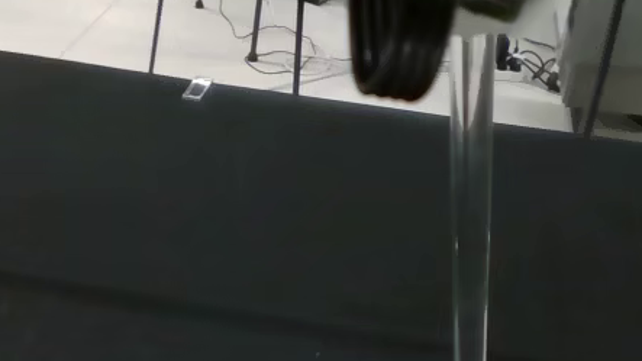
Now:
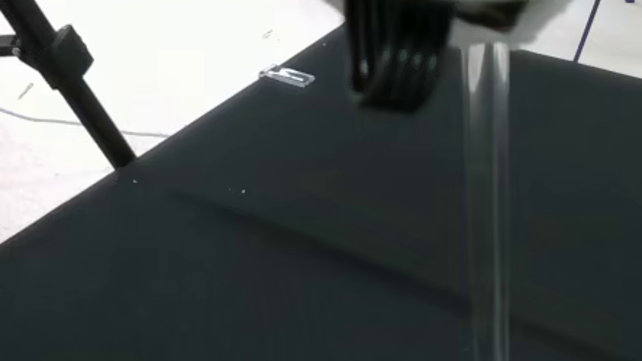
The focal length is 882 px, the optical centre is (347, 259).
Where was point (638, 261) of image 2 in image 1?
[122, 215]
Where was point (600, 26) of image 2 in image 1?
[171, 32]
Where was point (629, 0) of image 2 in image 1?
[198, 6]
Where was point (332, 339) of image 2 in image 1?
out of view
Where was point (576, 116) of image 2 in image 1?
[75, 107]
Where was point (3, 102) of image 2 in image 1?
out of view
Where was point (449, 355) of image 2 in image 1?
out of view
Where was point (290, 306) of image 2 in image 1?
out of view
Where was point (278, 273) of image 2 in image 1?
out of view
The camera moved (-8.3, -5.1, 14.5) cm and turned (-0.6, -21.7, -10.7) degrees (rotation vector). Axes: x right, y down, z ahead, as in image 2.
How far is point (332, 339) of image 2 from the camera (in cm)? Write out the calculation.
Match in image 1: out of view, so can't triangulate
Depth ≈ 50.8 cm
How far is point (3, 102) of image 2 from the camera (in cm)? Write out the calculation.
Match in image 1: out of view, so can't triangulate
Depth ≈ 210.4 cm
